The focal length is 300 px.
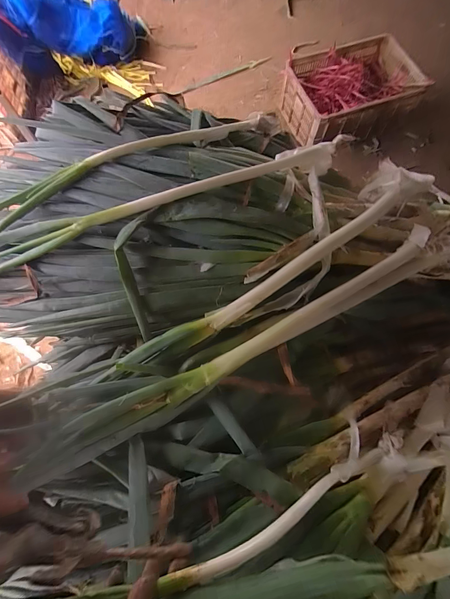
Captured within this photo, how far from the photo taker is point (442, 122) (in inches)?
56.23

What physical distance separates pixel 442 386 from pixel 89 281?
2.059 feet

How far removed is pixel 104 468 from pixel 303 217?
0.51m

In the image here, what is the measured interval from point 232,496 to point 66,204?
52.6cm

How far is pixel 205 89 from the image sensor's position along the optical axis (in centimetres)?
167.9

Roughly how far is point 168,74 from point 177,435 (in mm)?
1880

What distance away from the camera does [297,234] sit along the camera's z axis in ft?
1.57

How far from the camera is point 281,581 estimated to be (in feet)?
0.97

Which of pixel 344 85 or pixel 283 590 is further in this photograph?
pixel 344 85

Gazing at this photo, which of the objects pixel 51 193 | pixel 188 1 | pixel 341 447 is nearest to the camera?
pixel 341 447

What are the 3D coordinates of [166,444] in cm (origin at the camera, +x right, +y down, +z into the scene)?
(-9.1, 22.5, 45.6)

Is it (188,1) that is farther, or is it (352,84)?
(188,1)

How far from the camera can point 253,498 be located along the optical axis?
0.42m

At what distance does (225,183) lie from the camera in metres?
0.47

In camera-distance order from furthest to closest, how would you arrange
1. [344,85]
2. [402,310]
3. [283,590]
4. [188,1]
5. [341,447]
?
[188,1] > [344,85] > [402,310] > [341,447] > [283,590]

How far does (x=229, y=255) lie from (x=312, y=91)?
1.35 meters

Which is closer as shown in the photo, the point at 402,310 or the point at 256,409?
the point at 256,409

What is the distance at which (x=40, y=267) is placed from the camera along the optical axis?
489 mm

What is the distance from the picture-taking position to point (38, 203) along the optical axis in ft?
1.63

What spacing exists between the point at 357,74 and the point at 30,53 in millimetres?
1570

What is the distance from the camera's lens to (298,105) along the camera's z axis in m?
1.38

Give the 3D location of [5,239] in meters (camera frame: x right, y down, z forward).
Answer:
(-0.362, -0.100, 0.486)

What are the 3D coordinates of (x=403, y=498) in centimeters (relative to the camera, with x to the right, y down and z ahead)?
(26.0, 28.9, 42.9)
